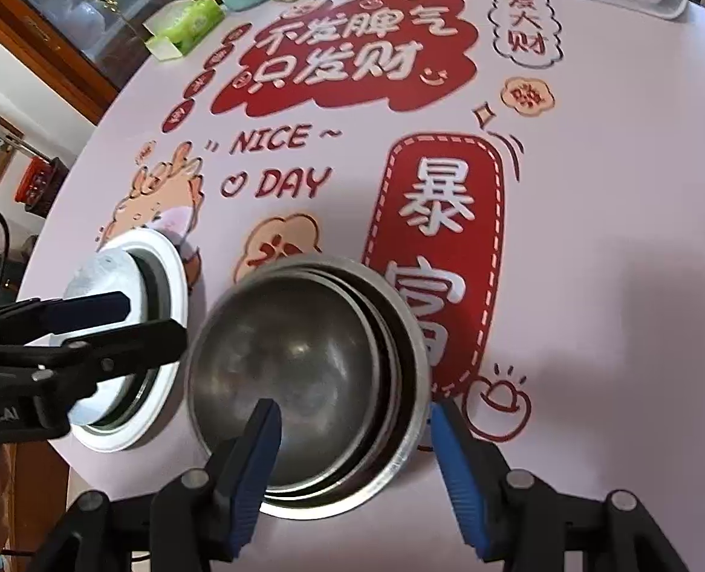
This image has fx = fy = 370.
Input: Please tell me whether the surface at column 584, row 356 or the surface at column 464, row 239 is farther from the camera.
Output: the surface at column 464, row 239
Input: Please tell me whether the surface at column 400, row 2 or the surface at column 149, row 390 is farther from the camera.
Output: the surface at column 400, row 2
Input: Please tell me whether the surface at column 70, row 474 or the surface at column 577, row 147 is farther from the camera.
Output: the surface at column 70, row 474
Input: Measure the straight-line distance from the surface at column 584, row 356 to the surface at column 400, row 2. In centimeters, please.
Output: 48.8 cm
